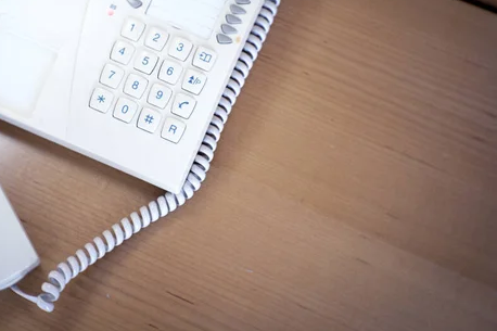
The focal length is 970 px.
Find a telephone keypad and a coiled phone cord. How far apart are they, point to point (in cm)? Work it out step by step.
Telephone keypad: at (153, 79), depth ~ 70.4 cm
Coiled phone cord: at (196, 166), depth ~ 71.2 cm
Difference in the image plane ~ 7.1 cm
Depth difference = 71.2 - 70.4 = 0.8 cm
Distance = sqrt(difference in the image plane**2 + depth difference**2) = sqrt(7.1**2 + 0.8**2) = 7.1 cm
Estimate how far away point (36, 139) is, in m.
0.730
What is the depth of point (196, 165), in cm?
71.2
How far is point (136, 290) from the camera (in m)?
0.707
